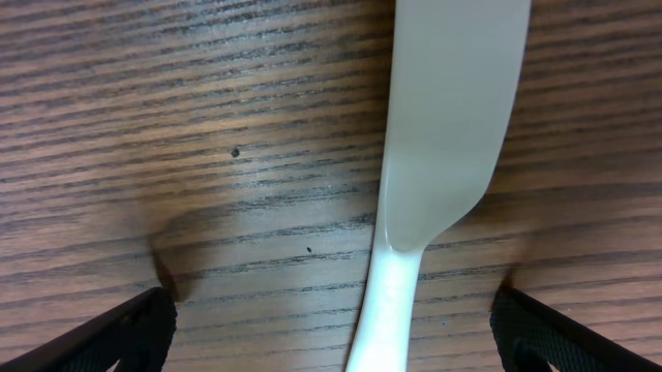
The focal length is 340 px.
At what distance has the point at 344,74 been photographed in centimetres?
6.1

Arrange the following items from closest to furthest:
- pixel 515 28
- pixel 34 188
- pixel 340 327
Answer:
pixel 515 28 < pixel 34 188 < pixel 340 327

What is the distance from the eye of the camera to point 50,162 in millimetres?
74

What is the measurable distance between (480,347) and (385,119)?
0.291ft

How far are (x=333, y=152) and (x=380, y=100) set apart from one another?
14mm

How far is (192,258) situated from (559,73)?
9.3 cm

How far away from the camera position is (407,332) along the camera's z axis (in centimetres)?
10.2

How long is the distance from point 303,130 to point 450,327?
78mm

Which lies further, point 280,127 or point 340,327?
point 340,327

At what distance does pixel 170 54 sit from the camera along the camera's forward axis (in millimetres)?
60

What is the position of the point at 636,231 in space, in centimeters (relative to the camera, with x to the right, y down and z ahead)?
(7.4, 1.1, 8.0)

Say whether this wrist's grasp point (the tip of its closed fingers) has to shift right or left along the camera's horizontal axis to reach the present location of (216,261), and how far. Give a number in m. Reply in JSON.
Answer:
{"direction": "left", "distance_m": 0.030}

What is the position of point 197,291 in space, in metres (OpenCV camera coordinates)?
(-0.038, 0.031, 0.097)

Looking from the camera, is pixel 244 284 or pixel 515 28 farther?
pixel 244 284

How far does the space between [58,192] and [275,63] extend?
0.062 meters

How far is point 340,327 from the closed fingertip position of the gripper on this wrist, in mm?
15

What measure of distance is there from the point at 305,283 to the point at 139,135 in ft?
0.183

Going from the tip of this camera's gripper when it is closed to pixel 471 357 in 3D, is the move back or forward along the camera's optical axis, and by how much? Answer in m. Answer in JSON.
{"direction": "forward", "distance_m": 0.018}

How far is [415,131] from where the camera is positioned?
0.067 meters

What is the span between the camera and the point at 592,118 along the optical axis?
65 millimetres

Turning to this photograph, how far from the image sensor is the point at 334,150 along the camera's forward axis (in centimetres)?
7.0

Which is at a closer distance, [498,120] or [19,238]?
[498,120]

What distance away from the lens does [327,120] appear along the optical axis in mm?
66

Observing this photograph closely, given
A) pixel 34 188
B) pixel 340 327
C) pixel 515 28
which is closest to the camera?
pixel 515 28

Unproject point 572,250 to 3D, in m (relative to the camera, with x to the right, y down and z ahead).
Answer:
(0.062, 0.017, 0.084)

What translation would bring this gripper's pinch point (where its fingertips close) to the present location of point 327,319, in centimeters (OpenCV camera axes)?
(0.0, 0.7, 0.8)

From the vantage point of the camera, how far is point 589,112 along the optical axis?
0.064m
